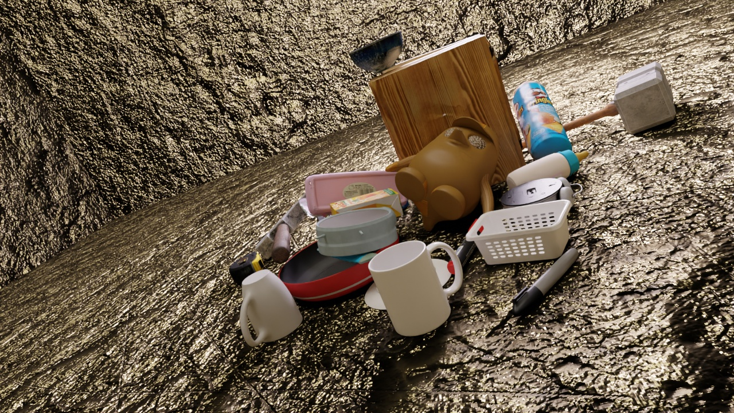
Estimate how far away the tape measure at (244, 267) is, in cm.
108.4
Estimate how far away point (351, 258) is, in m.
0.80
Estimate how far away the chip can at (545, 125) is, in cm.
104.4
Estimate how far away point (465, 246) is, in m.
0.77
